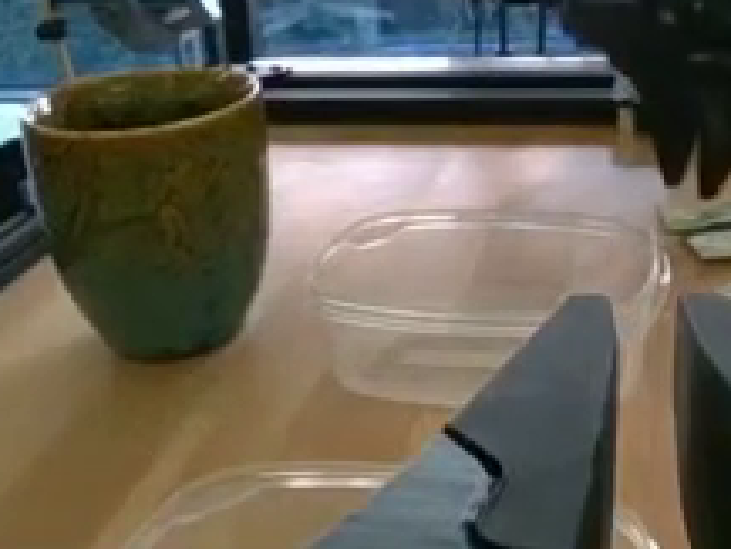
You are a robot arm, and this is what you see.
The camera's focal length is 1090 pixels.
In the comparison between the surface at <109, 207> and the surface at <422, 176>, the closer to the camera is the surface at <109, 207>.
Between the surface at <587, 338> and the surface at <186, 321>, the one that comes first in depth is the surface at <587, 338>.
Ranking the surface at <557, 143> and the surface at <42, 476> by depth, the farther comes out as the surface at <557, 143>.
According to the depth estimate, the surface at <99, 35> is 2.81m from the camera.
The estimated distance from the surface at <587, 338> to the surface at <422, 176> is 0.59m.
